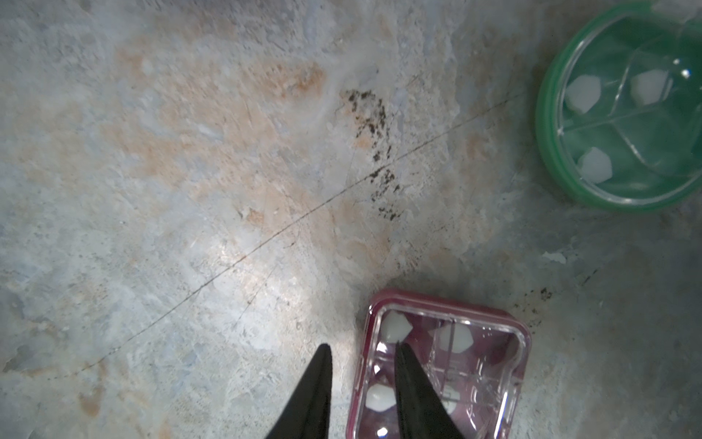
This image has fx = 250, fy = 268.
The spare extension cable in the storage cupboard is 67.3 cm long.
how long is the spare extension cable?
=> The spare extension cable is 67.3 cm long.
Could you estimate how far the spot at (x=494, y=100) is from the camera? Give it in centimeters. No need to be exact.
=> 11 centimetres.
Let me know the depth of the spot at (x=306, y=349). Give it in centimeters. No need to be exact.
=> 12 centimetres.
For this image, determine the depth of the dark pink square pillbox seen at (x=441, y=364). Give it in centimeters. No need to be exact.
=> 11 centimetres.
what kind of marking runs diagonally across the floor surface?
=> A thin dark crack-like line runs diagonally across it.
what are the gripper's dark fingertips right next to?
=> They're right next to the square pinkish container, partly overlapping it in view.
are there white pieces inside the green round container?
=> Yes, there are.
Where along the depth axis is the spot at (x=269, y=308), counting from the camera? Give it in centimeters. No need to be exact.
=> 12 centimetres.
